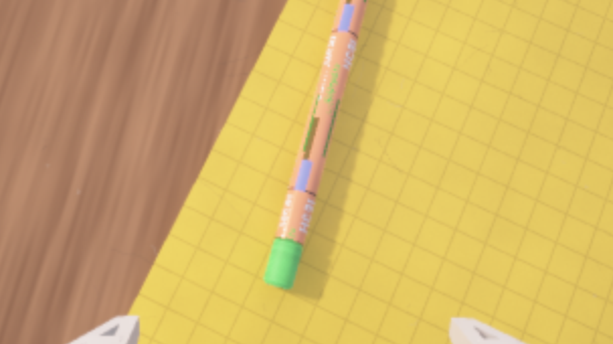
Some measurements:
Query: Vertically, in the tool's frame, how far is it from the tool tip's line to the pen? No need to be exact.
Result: up 3cm
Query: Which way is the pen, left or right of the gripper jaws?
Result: right
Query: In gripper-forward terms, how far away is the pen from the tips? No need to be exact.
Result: 7cm
